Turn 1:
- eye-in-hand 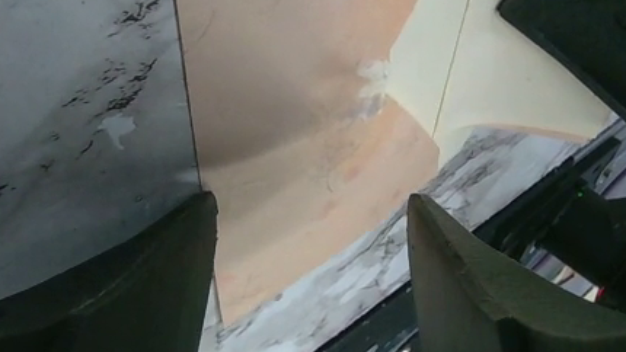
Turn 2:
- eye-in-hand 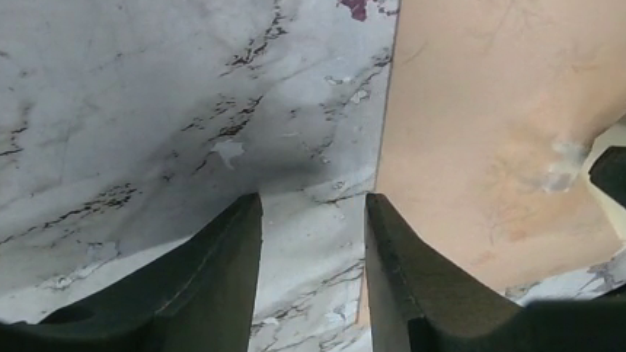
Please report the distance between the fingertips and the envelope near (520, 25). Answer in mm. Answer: Approximately 74 millimeters.
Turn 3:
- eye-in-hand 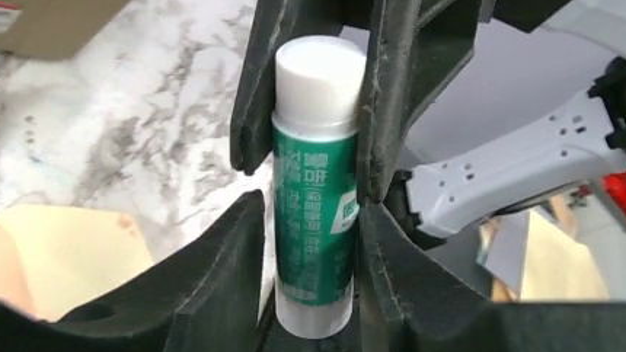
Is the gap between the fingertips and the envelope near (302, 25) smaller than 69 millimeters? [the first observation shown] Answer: Yes
